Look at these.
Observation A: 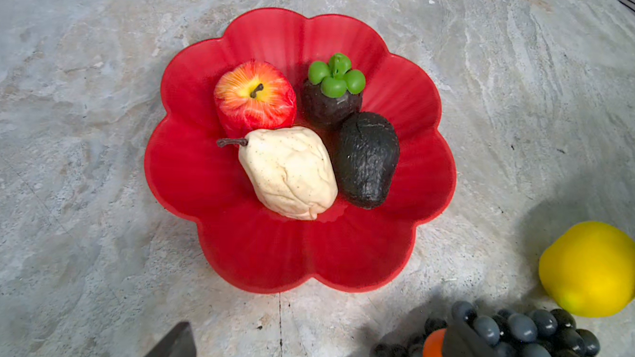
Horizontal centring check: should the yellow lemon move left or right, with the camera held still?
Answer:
Left.
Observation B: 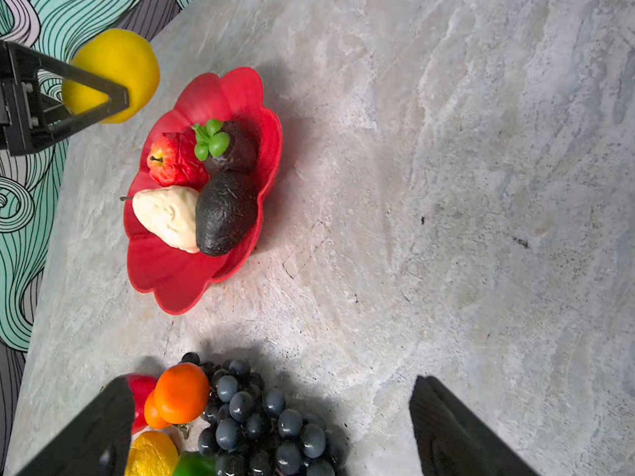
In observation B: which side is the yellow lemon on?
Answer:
Left.
